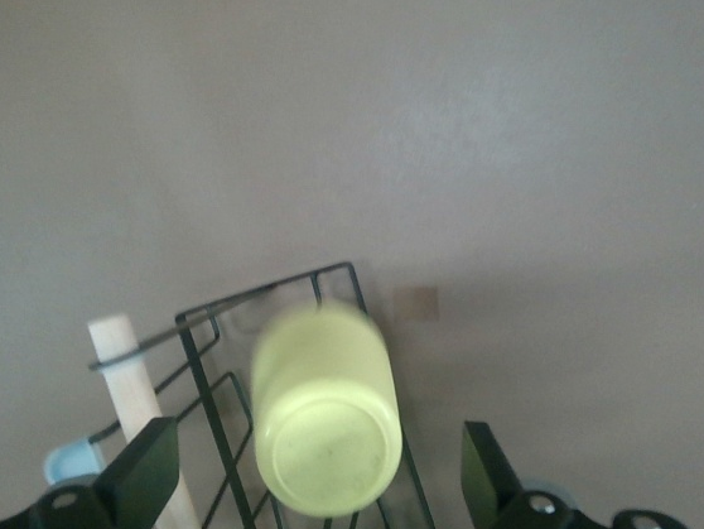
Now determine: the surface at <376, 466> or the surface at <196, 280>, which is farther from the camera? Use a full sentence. Of the pair the surface at <376, 466> and the surface at <196, 280>, the one farther out is the surface at <196, 280>.
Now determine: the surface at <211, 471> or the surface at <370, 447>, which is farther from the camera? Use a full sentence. Of the pair the surface at <211, 471> and the surface at <370, 447>, the one farther out is the surface at <211, 471>.
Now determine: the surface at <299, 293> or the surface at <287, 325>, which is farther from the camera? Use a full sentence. Of the pair the surface at <299, 293> and the surface at <287, 325>, the one farther out is the surface at <299, 293>.
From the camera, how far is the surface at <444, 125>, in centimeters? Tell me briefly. The surface at <444, 125> is at a depth of 31.9 centimetres.
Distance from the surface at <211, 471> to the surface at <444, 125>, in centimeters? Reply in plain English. Straight-line distance, the surface at <444, 125> to the surface at <211, 471>: 30.1 centimetres.
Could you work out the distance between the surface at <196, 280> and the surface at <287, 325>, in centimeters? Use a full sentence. In the real scene, the surface at <196, 280> and the surface at <287, 325> are separated by 12.0 centimetres, point to point.
